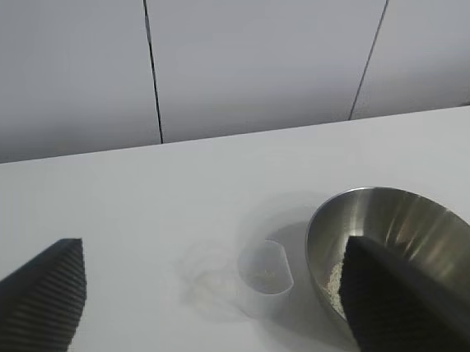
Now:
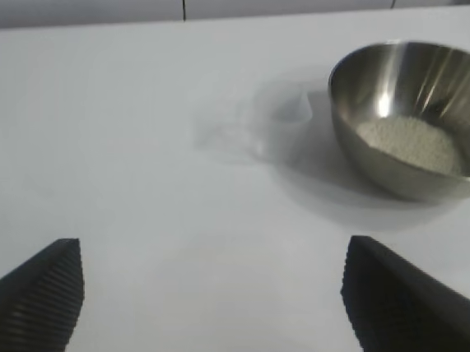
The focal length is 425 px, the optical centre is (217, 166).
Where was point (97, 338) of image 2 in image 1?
out of view
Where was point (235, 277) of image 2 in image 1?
out of view
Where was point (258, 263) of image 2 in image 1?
out of view
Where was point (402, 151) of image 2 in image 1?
hidden
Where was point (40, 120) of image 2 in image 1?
hidden
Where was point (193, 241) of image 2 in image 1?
out of view
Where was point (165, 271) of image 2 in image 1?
out of view
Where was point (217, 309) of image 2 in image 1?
out of view
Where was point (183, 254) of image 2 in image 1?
out of view
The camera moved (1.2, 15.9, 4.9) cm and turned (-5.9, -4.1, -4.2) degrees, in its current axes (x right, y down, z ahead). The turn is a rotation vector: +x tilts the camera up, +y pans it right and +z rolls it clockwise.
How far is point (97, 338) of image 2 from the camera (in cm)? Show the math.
Match in image 1: out of view, so can't triangulate
Estimated depth ≈ 33.9 cm
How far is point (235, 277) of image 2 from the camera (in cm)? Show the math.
Match in image 1: out of view, so can't triangulate
Estimated depth ≈ 37.6 cm
